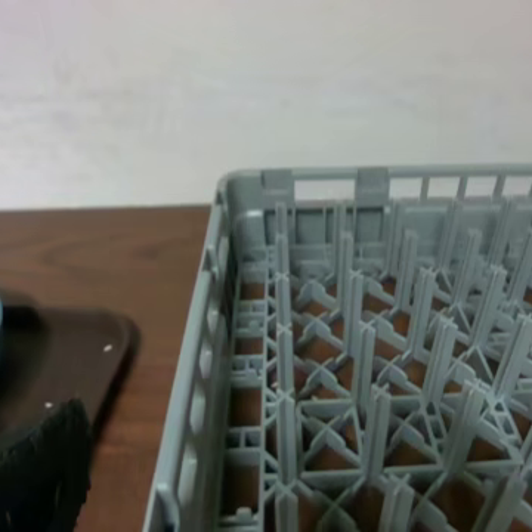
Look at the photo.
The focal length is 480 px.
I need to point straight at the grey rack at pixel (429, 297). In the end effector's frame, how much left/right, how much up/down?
right by 8.1cm, down by 10.0cm
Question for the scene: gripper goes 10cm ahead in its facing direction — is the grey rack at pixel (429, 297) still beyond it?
yep
